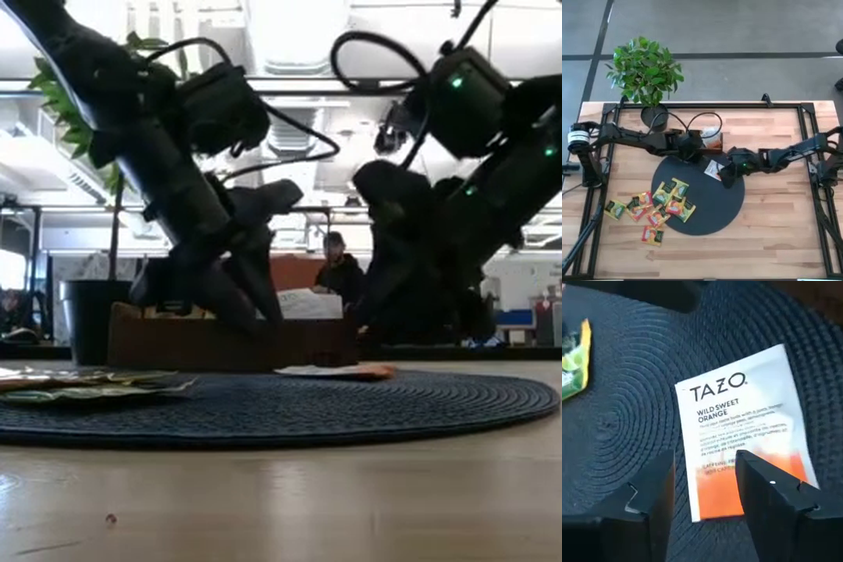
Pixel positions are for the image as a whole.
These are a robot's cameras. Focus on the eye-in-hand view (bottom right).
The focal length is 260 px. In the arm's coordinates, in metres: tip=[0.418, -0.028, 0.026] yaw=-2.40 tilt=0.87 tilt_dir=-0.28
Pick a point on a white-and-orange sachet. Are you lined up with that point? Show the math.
White-and-orange sachet: at (745, 440)
Where the gripper would land, going straight down: (733, 473)
Offset right in the image ≈ 0.007 m
Offset up in the image ≈ 0.017 m
Image right, in the arm's axes = (cos(yaw), sin(yaw)) = (cos(-2.40), sin(-2.40)) = (-0.737, -0.675)
Image up, in the arm's axes = (-sin(yaw), cos(yaw)) = (0.675, -0.737)
Move = offset right * image right + offset up * image up = 0.007 * (-0.737, -0.675) + 0.017 * (0.675, -0.737) = (0.006, -0.017) m
New position = tip + move = (0.418, -0.028) + (0.006, -0.017) = (0.424, -0.045) m
Distance to move = sqrt(0.006^2 + (-0.017)^2) = 0.018 m
Lined up (within 0.02 m)? 0.018 < 0.02, so yes
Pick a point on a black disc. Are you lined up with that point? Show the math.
Black disc: at (617, 437)
Where the gripper would land, going straight down: (733, 473)
Offset right in the image ≈ -0.082 m
Offset up in the image ≈ 0.030 m
Image right, in the arm's axes = (cos(yaw), sin(yaw)) = (cos(-2.40), sin(-2.40)) = (-0.737, -0.675)
Image up, in the arm's axes = (-sin(yaw), cos(yaw)) = (0.675, -0.737)
Move = offset right * image right + offset up * image up = -0.082 * (-0.737, -0.675) + 0.030 * (0.675, -0.737) = (0.081, 0.033) m
New position = tip + move = (0.418, -0.028) + (0.081, 0.033) = (0.499, 0.005) m
Distance to move = sqrt(0.081^2 + 0.033^2) = 0.087 m
Lined up (within 0.02 m)? 0.087 >= 0.02, so no
